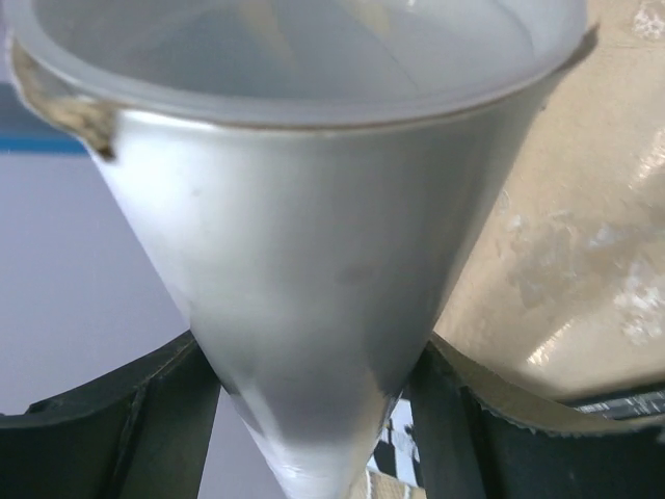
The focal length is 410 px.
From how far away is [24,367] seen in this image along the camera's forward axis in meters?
0.590

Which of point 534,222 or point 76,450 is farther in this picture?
point 534,222

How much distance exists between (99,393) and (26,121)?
9.42 inches

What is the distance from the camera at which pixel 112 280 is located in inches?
23.89

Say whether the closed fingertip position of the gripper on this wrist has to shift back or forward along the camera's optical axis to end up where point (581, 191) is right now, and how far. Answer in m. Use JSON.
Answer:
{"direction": "forward", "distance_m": 0.189}

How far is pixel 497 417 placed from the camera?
0.063m

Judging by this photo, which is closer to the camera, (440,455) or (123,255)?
(440,455)

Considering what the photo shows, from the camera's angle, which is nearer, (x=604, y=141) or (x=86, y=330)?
(x=604, y=141)

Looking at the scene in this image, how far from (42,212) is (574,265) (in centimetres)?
59.6

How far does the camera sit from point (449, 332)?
0.448 meters

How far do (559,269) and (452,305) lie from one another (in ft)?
0.388

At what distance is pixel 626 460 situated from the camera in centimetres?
4.1

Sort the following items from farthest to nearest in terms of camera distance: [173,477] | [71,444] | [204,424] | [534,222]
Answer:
[534,222] → [204,424] → [173,477] → [71,444]

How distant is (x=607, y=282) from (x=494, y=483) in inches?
13.07

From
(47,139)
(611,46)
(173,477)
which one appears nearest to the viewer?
(173,477)

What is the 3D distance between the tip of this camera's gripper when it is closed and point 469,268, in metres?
0.307

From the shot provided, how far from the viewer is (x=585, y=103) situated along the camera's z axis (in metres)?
0.326

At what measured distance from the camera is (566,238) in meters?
0.350

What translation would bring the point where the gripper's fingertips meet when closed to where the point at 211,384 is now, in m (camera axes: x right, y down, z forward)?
(-0.030, 0.015, -0.028)

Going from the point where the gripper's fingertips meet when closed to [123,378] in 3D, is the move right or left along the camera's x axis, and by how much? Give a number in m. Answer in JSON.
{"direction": "left", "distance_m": 0.037}

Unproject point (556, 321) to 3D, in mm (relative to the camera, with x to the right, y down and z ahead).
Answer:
(198, 63, 366)

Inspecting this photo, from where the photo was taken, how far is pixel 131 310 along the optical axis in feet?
2.157

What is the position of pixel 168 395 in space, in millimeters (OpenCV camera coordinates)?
(-38, 32, 90)

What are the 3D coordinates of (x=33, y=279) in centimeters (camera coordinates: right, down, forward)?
(-40.7, 3.5, 53.3)

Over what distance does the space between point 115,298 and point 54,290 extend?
0.086 m

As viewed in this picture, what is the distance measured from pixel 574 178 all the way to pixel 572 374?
0.175m

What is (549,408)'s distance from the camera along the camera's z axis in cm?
7.0
